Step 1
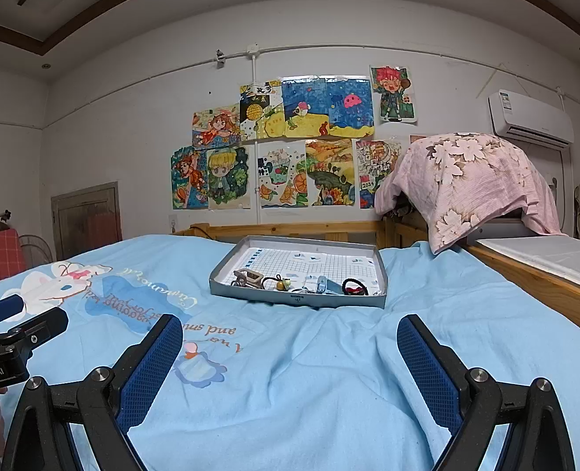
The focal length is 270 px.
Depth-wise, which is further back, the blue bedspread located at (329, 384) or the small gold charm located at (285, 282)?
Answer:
the small gold charm
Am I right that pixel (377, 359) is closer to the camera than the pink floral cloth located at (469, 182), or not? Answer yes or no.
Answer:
yes
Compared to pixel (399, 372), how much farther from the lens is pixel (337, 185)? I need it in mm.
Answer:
roughly 1191 mm
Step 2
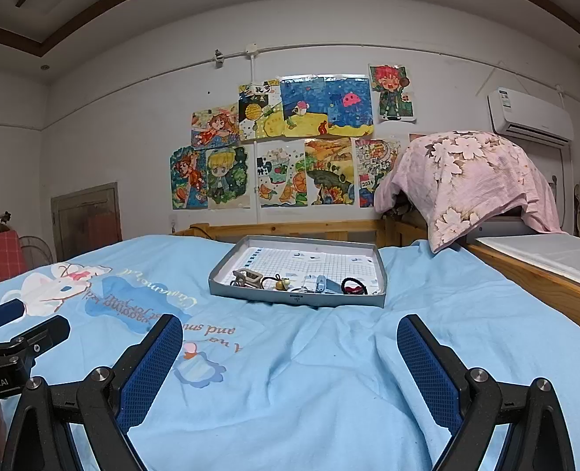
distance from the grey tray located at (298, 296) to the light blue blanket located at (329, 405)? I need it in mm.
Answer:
roughly 282 mm
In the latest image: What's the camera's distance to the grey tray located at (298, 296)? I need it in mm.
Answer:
roughly 486 mm
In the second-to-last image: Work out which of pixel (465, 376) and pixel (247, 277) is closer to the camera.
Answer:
pixel (465, 376)
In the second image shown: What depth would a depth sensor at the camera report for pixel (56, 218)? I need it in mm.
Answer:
roughly 1733 mm
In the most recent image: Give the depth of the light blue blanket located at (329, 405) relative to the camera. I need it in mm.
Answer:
roughly 208 mm
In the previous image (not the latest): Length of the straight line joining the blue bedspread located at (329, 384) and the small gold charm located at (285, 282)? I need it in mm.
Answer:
roughly 313 mm
